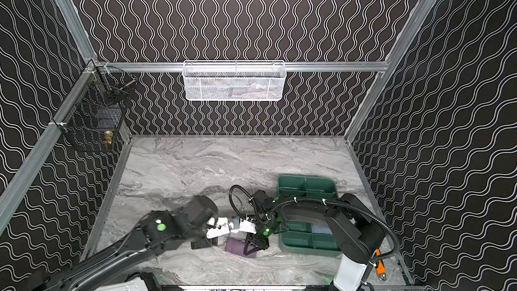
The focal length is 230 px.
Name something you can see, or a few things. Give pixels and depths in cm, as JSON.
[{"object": "black wire basket", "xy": [93, 116], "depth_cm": 95.0}, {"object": "brass padlock", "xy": [108, 133], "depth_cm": 83.5}]
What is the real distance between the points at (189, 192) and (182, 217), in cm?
49.1
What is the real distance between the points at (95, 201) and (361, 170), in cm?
124.6
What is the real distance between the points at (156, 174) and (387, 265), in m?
0.994
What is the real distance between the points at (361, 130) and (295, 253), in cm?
72.9
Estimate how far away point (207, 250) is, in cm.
86.4
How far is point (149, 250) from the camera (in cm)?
45.8
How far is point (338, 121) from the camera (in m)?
1.198
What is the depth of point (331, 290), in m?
0.685
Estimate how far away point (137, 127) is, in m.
1.234
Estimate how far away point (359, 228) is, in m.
0.496
